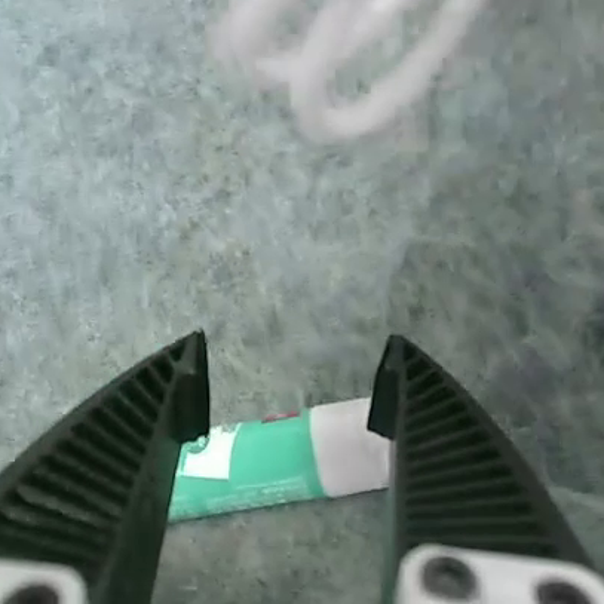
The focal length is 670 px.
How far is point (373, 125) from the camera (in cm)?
18.7
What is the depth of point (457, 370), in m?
0.158
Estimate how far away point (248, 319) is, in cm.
17.6
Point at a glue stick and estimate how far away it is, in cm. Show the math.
Location: (319, 451)
Edges: (268, 417), (283, 503)
Apparent span = √((283 − 268)² + (503 − 417)²) = 87 px
Actual span ≈ 1.9 cm
Depth = focal length × actual span / apparent span = 670 × 1.9 / 87 = 14.6 cm
